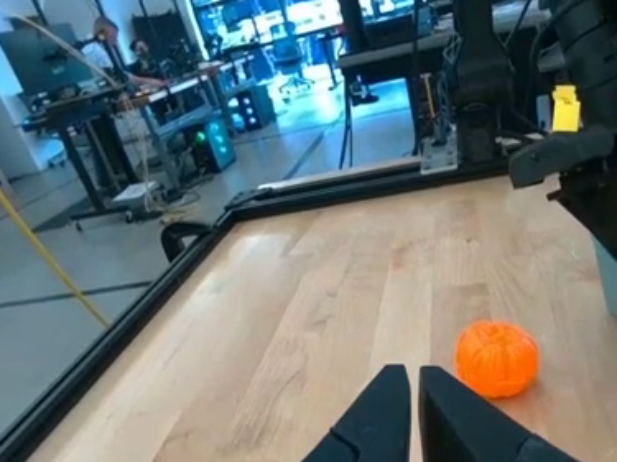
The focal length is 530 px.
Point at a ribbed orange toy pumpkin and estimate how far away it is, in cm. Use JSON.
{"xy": [497, 351], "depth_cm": 32.6}
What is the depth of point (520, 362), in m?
0.324
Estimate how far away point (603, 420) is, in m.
0.310
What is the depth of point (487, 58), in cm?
63.0
